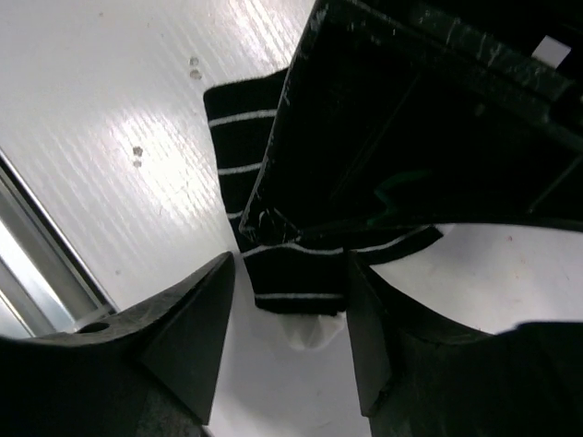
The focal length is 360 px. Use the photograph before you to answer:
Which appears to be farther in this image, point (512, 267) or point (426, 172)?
point (512, 267)

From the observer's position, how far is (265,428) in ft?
0.523

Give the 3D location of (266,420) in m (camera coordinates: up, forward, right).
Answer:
(-0.089, 0.159, -0.011)

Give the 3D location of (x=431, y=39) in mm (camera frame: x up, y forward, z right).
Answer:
(33, 65, 26)

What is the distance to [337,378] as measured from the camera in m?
0.158

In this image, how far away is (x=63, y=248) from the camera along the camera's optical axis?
0.151 meters

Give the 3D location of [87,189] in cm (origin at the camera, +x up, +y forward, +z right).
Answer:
(1.2, 14.9, -8.4)

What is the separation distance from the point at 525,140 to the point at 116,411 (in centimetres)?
9.4

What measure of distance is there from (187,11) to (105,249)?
0.335 ft

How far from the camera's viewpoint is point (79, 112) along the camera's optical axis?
0.147 m

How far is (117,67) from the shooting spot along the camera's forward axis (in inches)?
5.72

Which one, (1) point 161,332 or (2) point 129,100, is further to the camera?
(2) point 129,100

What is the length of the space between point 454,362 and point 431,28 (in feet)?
0.186

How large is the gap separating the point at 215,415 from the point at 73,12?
0.578 feet

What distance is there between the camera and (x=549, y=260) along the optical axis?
15.5cm

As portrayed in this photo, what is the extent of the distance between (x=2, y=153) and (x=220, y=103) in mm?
90

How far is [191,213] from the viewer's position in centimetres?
15.1

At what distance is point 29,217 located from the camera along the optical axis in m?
0.150

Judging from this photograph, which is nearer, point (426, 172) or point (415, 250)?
point (426, 172)

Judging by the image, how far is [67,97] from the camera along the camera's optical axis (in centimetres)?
14.6

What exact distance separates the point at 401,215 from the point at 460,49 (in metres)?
0.045
